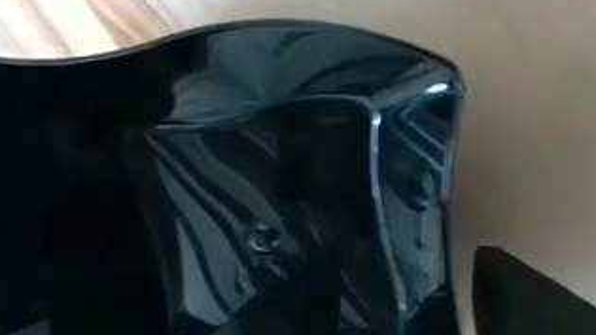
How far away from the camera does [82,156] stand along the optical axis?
11.4 cm

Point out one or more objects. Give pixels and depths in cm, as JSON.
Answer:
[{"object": "small glossy black square plate", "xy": [186, 186], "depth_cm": 11.8}]

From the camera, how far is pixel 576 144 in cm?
10.6

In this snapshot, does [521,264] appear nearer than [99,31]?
Yes

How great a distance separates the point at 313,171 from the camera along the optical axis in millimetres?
107

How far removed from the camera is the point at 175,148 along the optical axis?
116mm

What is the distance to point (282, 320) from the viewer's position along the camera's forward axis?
7.5 cm

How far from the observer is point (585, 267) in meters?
0.112

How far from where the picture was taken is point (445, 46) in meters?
0.109

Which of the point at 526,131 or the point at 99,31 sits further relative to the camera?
the point at 99,31

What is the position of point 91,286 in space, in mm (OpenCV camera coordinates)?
(-39, 23, 121)

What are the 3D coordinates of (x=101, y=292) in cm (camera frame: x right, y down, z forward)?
(-3.8, 2.4, 12.2)

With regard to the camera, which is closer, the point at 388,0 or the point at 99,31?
the point at 388,0

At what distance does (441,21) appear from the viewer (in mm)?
108

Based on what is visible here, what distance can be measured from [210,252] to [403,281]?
0.129 ft

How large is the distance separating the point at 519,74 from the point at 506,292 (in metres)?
0.041
